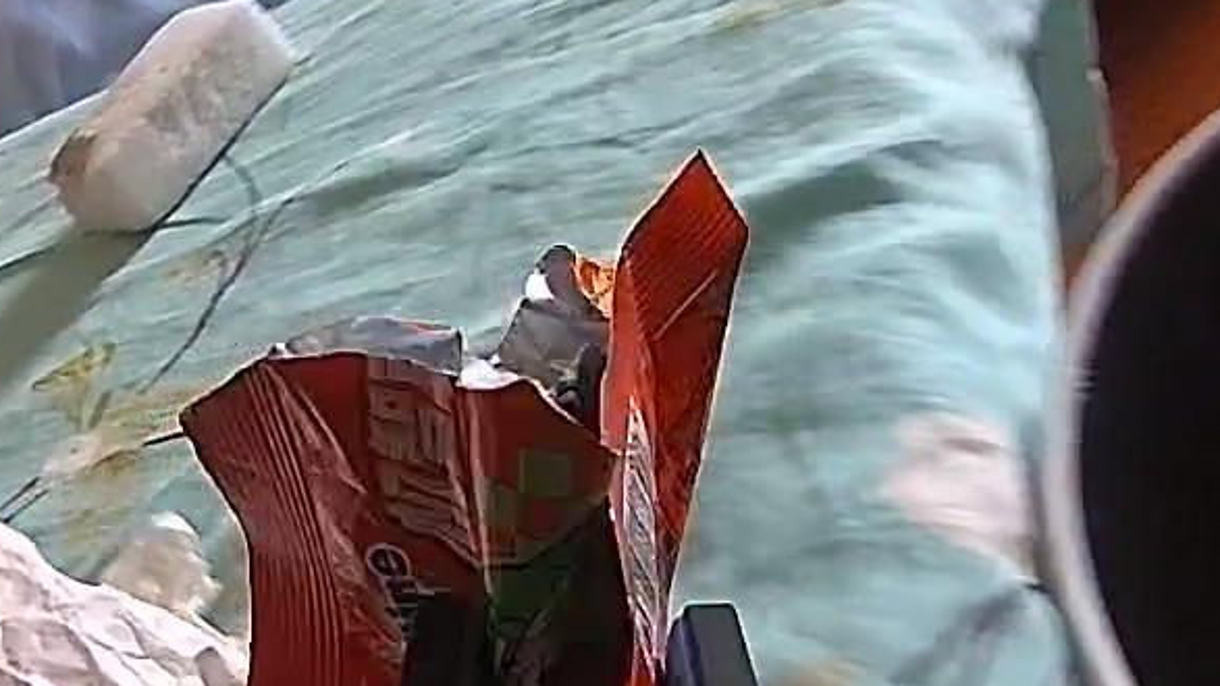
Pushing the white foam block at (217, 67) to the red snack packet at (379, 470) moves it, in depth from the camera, closer
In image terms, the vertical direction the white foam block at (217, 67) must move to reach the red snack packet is down.
